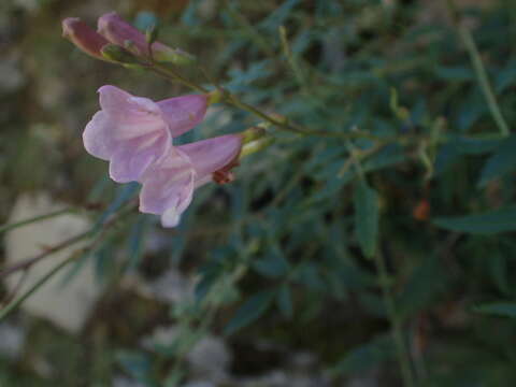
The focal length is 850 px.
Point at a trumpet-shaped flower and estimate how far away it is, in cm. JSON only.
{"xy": [138, 129], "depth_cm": 18.5}
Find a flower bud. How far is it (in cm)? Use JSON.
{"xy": [139, 41], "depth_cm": 18.8}
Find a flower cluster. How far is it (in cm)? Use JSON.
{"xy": [151, 129], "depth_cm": 18.5}
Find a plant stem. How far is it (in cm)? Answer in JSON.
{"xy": [258, 112], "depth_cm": 18.8}
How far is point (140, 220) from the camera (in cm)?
26.8
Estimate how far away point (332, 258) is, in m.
0.32
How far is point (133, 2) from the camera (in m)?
0.40
